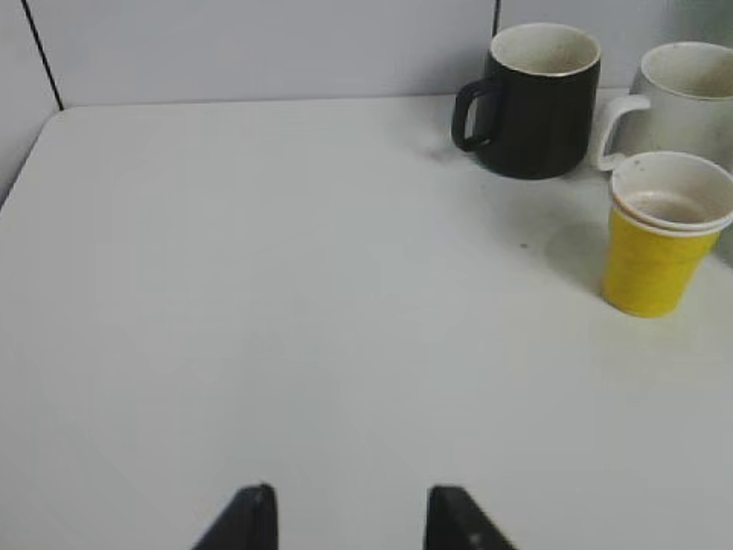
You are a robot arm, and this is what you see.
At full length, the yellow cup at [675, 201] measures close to 3.9 in.
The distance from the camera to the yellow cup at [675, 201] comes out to 18.2 in.
